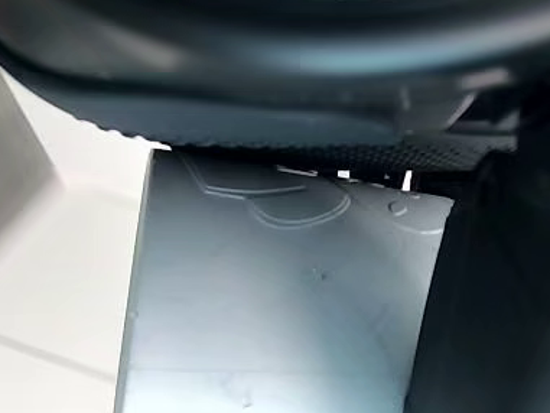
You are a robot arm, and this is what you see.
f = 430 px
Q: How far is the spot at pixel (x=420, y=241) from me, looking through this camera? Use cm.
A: 8.4 cm.
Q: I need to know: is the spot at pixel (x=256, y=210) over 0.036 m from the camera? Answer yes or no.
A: Yes.
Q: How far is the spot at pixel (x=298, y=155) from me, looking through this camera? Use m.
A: 0.080 m.
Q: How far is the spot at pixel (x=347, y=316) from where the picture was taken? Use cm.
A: 7.9 cm.
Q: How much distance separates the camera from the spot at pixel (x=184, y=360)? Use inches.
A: 3.0 in.
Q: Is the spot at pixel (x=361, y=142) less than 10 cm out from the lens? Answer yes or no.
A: Yes.
